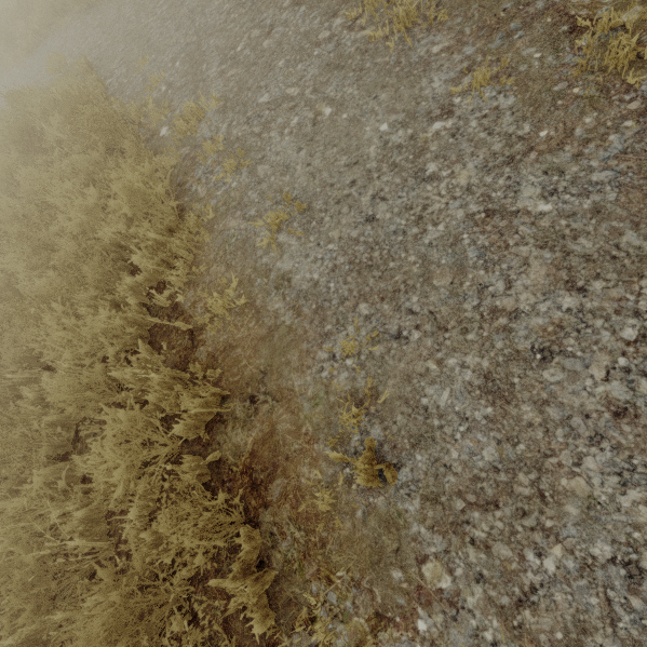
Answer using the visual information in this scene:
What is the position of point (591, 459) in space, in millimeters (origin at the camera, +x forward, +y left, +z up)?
(1676, -1295, -659)

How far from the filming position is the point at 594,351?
181 centimetres

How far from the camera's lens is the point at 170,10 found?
20.9 ft

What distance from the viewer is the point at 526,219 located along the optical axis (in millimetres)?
2201

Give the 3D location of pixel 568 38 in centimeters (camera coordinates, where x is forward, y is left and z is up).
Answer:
(249, -173, 201)

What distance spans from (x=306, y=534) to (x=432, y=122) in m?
3.15

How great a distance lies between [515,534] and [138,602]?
2.26 metres

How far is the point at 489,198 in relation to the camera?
2.36 metres

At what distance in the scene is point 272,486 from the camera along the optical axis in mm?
2373

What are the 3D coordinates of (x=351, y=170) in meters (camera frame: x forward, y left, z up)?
(3.02, -0.24, 1.33)

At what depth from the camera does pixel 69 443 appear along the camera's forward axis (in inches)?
139

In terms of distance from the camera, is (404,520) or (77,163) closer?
(404,520)

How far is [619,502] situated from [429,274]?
5.03 ft

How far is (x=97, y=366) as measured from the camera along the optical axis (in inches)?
123

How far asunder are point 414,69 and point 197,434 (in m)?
3.61

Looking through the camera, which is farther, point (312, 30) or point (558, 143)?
point (312, 30)

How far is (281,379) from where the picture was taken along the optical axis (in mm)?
2632

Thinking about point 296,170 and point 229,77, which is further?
point 229,77

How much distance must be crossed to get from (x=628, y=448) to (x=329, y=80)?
387 centimetres

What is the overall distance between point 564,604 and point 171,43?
8170 millimetres

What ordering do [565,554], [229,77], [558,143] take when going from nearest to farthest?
[565,554]
[558,143]
[229,77]

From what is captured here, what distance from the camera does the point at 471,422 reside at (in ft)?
6.42

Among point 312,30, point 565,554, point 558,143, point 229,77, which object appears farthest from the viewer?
point 229,77
